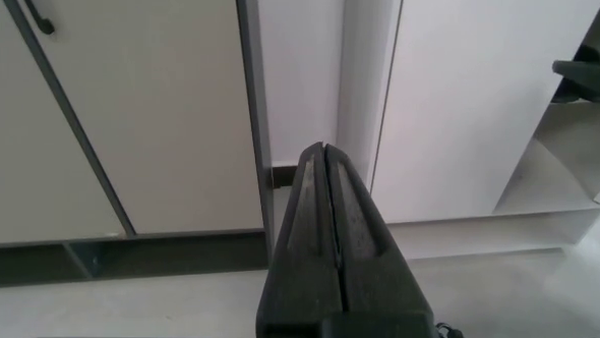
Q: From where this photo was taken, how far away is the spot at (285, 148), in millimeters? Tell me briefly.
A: The distance from the camera to the spot at (285, 148) is 761 millimeters.
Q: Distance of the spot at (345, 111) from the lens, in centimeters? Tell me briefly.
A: The distance between the lens and the spot at (345, 111) is 61.9 centimeters.
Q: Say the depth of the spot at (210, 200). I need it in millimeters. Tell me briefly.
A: From where the picture was taken, the spot at (210, 200) is about 507 millimeters away.
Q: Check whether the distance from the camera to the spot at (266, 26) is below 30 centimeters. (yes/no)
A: no
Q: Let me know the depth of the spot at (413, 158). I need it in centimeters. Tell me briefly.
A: The estimated depth of the spot at (413, 158) from the camera is 48.7 centimeters.
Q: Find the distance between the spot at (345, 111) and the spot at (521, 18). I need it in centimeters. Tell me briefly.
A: The spot at (521, 18) lies at a distance from the spot at (345, 111) of about 30.2 centimeters.
